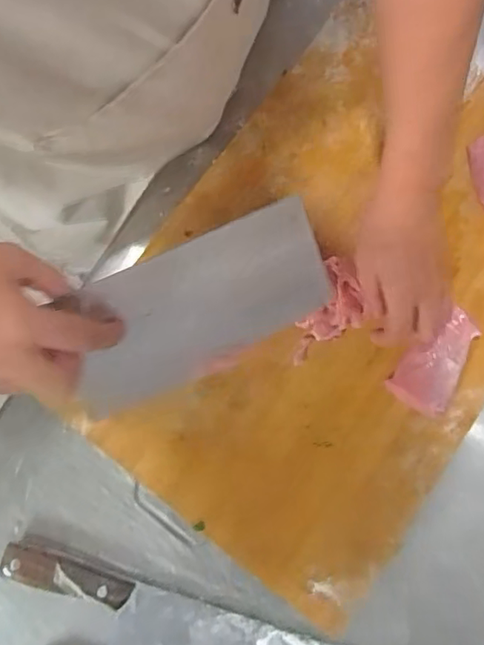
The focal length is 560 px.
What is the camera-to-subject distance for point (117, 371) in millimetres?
474

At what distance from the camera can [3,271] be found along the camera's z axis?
386 mm

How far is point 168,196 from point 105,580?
38.7 cm

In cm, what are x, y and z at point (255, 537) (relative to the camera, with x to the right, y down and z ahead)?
(1.5, 20.0, 56.4)

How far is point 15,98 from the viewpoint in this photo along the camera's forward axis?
0.34m

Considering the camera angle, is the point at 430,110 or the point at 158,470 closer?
the point at 430,110

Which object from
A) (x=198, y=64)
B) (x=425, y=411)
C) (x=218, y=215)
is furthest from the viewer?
(x=218, y=215)

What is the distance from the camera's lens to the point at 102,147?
0.44m

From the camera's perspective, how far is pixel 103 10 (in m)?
0.31

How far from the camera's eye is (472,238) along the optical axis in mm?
570

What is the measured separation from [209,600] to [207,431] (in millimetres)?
156

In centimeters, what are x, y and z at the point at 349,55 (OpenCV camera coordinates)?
(12.3, -30.7, 59.7)

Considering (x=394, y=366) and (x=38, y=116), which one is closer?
(x=38, y=116)

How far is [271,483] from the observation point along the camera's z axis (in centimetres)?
57.1

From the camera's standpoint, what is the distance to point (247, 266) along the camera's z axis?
0.48 m

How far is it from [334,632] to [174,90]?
1.671 ft

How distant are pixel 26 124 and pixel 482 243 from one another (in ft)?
1.48

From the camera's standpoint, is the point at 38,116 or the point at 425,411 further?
the point at 425,411

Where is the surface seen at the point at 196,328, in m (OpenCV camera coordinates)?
(-0.038, 0.003, 0.484)

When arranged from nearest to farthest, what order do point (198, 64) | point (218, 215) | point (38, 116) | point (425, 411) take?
1. point (38, 116)
2. point (198, 64)
3. point (425, 411)
4. point (218, 215)

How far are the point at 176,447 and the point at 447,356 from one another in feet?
0.92

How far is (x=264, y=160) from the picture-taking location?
597 mm

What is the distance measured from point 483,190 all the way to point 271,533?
0.41 m
